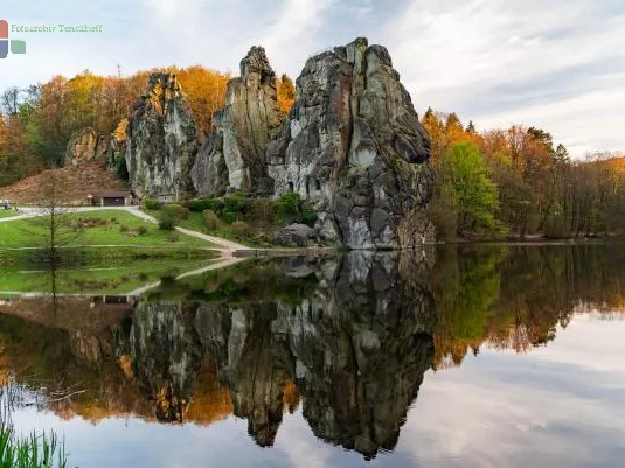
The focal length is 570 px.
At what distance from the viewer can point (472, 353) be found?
17793 mm

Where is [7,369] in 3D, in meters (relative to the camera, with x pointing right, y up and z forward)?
(-8.71, -3.88, 16.61)

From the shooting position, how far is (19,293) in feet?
108

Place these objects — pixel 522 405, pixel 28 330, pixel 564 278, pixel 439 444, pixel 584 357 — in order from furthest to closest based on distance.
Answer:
pixel 564 278 > pixel 28 330 > pixel 584 357 > pixel 522 405 > pixel 439 444

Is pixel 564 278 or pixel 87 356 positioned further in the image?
pixel 564 278

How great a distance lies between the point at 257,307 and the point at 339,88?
53760 mm

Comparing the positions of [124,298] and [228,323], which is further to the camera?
[124,298]

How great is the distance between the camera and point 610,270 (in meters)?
40.4

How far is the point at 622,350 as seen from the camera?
17594 millimetres

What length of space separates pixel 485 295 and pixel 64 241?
41.0 metres

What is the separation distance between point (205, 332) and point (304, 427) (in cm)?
1043

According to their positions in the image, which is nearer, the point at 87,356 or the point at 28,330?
the point at 87,356

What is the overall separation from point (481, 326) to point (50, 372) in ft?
48.9

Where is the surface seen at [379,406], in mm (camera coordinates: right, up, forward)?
(1480, -3842, 12612)

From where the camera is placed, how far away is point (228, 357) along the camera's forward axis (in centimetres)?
1749

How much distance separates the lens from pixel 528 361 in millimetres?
16634

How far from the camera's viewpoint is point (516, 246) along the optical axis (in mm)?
76478

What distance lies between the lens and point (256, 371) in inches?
627

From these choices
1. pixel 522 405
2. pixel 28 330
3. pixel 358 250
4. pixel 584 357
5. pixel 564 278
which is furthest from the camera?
pixel 358 250

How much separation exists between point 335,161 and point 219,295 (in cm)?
4434

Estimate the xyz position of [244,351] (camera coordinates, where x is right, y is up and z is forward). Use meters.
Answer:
(-2.14, -3.73, 18.11)

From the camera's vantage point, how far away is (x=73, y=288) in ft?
115

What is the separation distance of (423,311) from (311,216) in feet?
151
